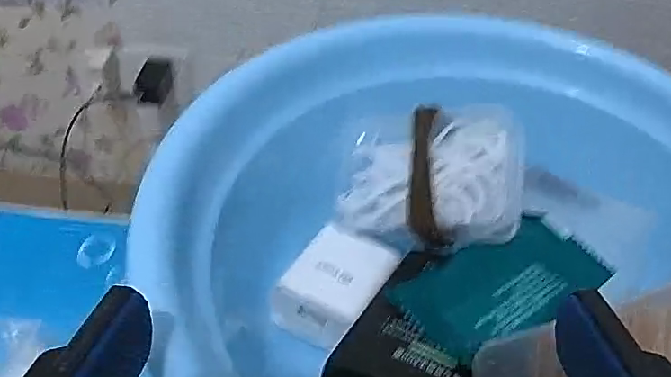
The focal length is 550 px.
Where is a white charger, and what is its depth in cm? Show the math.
Pixel: (328, 282)
Endpoints: (291, 332), (367, 239)
Size in the image = √((367 − 291)² + (332 − 239)²) = 120 px
True size ≈ 5.2 cm
Distance from the camera = focal length × true size ÷ size in the image = 550 × 5.2 ÷ 120 = 23.8 cm
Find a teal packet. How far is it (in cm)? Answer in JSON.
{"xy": [491, 293], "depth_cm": 19.9}
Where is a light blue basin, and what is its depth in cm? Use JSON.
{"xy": [184, 168], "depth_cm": 17.7}
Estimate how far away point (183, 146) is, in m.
0.183
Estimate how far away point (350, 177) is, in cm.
25.4
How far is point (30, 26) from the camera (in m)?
0.738
